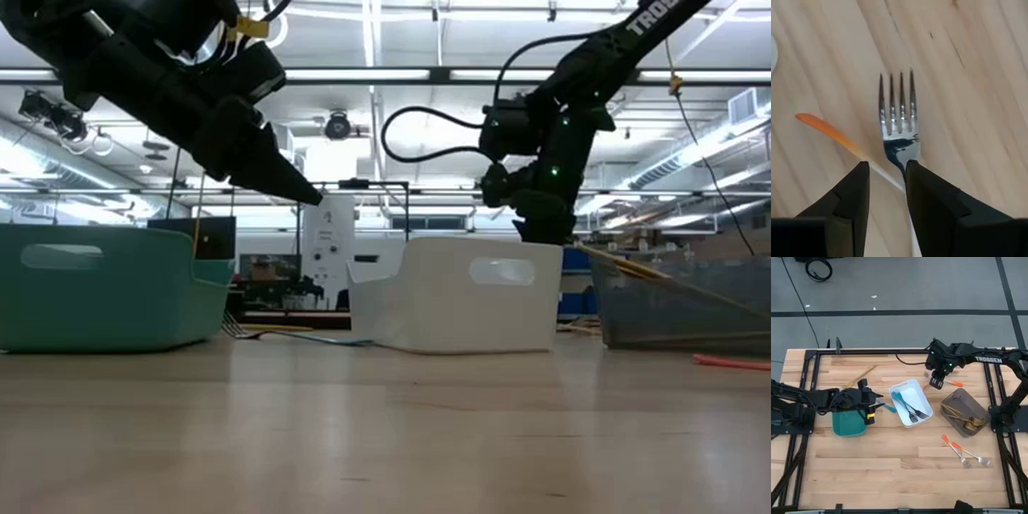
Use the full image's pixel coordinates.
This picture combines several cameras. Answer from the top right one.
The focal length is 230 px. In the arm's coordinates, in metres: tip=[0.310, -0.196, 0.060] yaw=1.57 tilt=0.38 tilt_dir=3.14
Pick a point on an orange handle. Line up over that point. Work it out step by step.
Orange handle: pixel (828, 130)
Going straight down, the gripper lands at: (882, 156)
Offset right in the picture ≈ -0.040 m
Offset up in the picture ≈ 0.020 m
Picture right, in the arm's axes = (cos(yaw), sin(yaw)) = (cos(1.57), sin(1.57)) = (0.001, 1.000)
Picture up, in the arm's axes = (-sin(yaw), cos(yaw)) = (-1.000, 0.001)
Move = offset right × picture right + offset up × picture up = -0.040 × (0.001, 1.000) + 0.020 × (-1.000, 0.001) = (-0.020, -0.040) m
Goal = tip + move = (0.310, -0.196) + (-0.020, -0.040) = (0.290, -0.236) m
Distance to move = √((-0.020)² + (-0.040)²) = 0.045 m
Lined up already (within 0.02 m)? 0.045 ≥ 0.02, so no
